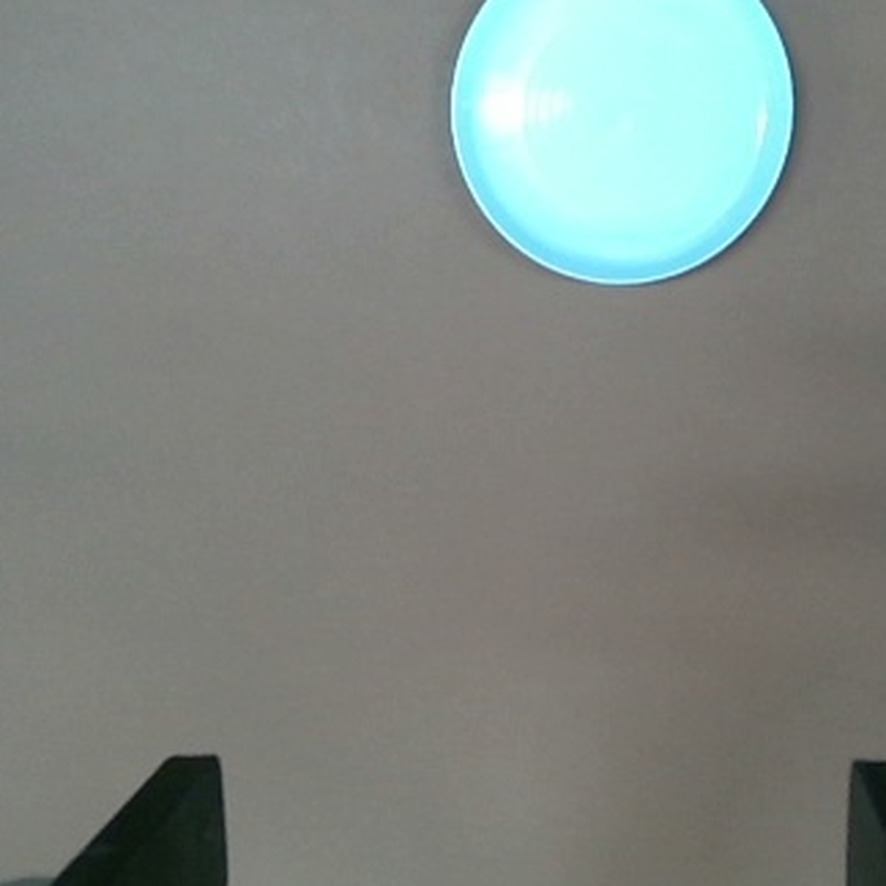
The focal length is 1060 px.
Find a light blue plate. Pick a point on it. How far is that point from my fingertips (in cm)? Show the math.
Where the fingertips would meet: pixel (535, 820), depth ≈ 16.4 cm
Light blue plate: pixel (622, 77), depth ≈ 58.1 cm
Forward = object depth − fingertip depth = 58.1 − 16.4 = 41.7 cm
Right of the fingertips ≈ 2.1 cm
Down from the fingertips ≈ -24.9 cm
Straight-line distance = √(forward² + right² + down²) = √(41.7² + 2.1² + (-24.9)²) = 48.6 cm
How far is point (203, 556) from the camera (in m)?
0.659
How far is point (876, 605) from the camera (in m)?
0.645
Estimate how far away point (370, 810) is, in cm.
69.0
